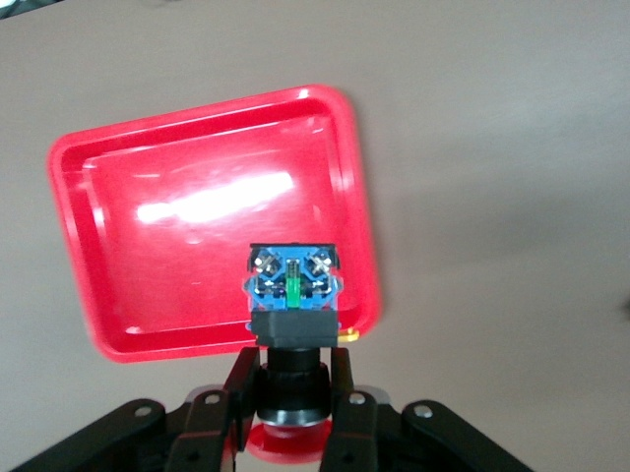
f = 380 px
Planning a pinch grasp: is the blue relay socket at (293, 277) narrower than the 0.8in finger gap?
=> No
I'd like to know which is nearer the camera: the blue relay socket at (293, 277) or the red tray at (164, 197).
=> That would be the blue relay socket.
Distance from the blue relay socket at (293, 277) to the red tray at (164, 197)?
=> Looks like 34.6cm.
